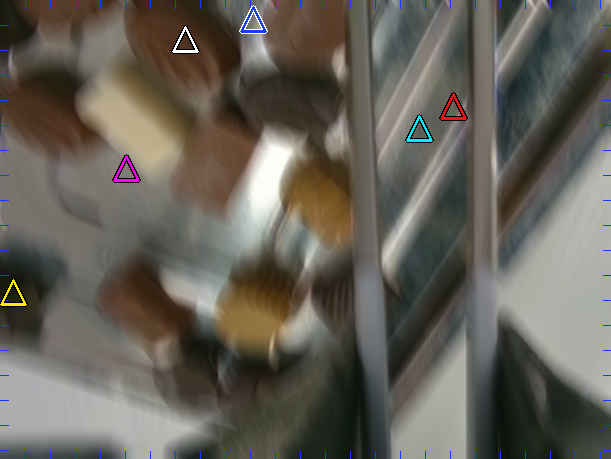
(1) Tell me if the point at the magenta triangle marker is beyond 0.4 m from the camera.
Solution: no
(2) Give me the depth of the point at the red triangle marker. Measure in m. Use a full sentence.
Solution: Along the camera's viewing axis, the point at the red triangle marker is 0.214 m out.
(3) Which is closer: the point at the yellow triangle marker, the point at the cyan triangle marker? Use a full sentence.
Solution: Of the point at the cyan triangle marker and the point at the yellow triangle marker, the one nearer the lens is the point at the cyan triangle marker.
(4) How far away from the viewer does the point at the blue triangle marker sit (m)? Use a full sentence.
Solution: Looking through the camera, the point at the blue triangle marker is about 0.211 m away.
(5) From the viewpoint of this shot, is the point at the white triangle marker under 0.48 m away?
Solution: yes
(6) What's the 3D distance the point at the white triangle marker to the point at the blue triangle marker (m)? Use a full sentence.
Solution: The real-world distance between the point at the white triangle marker and the point at the blue triangle marker is approximately 0.023 m.
